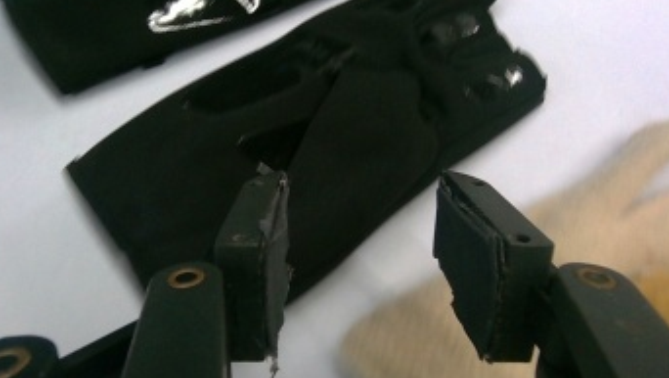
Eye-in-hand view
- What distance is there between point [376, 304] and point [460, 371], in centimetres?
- I'd say 4.0 cm.
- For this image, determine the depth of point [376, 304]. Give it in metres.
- It's 0.147 m away.
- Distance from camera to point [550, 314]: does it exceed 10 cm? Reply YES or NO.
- NO
